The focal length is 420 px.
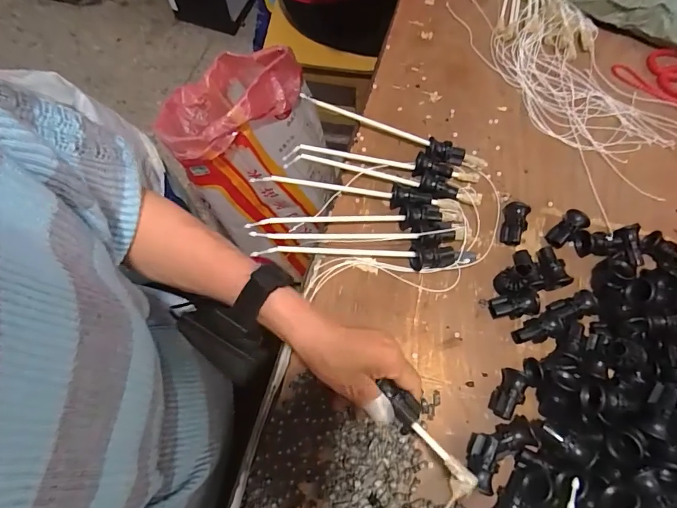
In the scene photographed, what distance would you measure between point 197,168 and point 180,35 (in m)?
1.017

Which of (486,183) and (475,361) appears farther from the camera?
(486,183)

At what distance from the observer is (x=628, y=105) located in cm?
56.4

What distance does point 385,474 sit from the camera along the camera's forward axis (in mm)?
386

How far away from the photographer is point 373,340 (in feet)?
1.101

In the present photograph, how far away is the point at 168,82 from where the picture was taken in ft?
4.542

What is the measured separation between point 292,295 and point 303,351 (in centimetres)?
4.5

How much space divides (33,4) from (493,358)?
1872 mm

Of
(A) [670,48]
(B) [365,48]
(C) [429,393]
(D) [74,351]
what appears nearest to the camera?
(D) [74,351]

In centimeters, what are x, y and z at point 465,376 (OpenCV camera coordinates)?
(13.2, 12.6, 42.5)

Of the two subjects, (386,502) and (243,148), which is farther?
(243,148)

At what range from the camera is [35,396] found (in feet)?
0.647

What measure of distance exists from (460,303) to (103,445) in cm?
34.8

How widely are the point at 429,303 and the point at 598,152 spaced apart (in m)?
0.317

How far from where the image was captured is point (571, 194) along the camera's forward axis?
0.512 meters

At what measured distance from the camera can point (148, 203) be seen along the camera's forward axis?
13.58 inches

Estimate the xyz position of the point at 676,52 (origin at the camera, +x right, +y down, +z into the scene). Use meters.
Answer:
(0.506, -0.301, 0.598)

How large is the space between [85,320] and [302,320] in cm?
15.0

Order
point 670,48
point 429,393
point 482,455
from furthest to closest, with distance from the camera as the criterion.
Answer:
point 670,48 → point 429,393 → point 482,455

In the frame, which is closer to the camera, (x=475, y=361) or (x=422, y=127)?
(x=475, y=361)

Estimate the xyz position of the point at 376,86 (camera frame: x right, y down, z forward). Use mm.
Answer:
(54, -231, 579)

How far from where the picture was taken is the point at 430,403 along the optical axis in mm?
414

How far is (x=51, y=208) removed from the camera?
0.244 m
